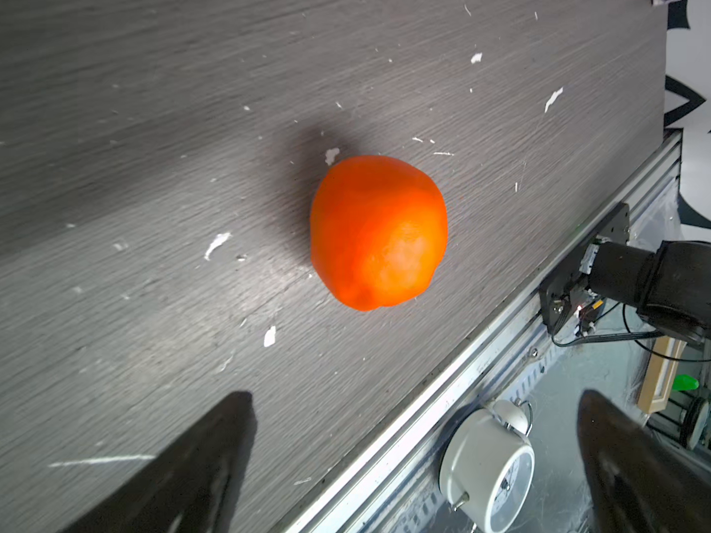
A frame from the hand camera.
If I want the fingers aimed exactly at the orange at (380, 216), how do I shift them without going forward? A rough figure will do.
left 0 inches, up 1 inch
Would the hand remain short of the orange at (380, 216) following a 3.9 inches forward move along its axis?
no
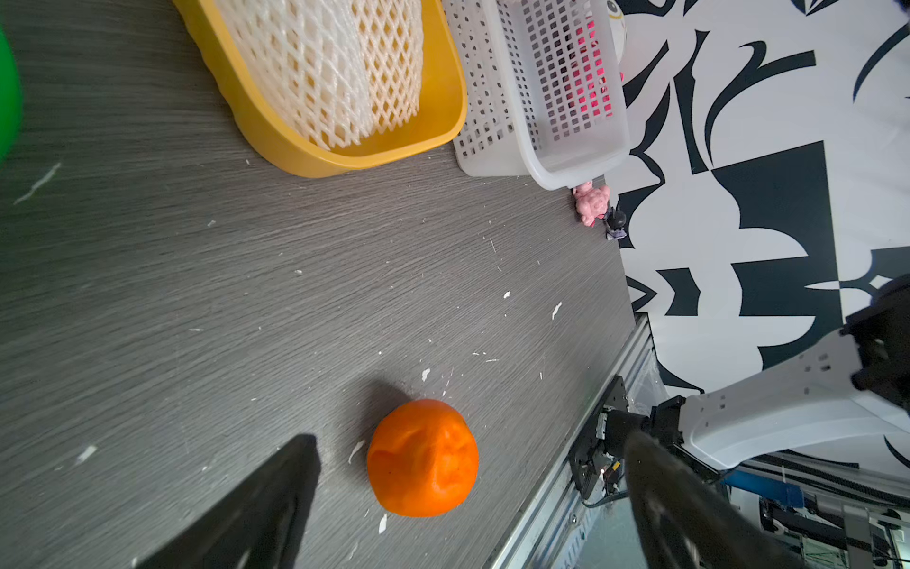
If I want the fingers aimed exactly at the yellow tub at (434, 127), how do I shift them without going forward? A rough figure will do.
left 1 inch, up 3 inches
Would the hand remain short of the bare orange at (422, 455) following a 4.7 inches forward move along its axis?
no
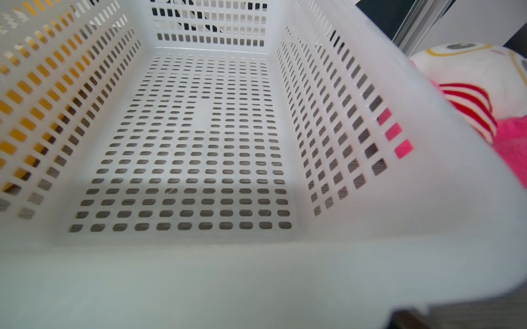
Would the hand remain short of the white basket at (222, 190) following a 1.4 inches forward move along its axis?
yes
